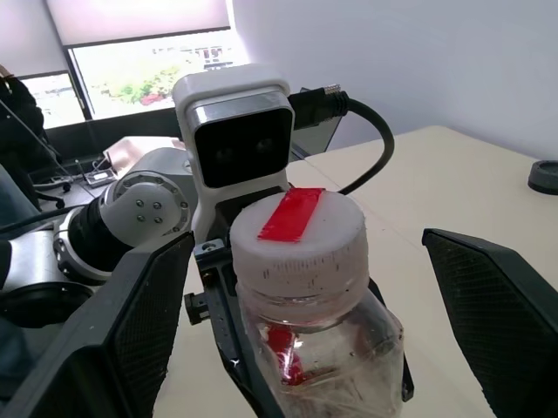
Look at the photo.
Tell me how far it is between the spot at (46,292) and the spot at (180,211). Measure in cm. 12.5 cm
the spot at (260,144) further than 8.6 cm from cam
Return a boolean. true
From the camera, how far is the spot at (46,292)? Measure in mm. 255 mm
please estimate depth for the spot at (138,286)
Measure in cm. 6.8 cm
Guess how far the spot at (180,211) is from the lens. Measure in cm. 23.4 cm
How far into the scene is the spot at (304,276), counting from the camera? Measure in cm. 8.6 cm
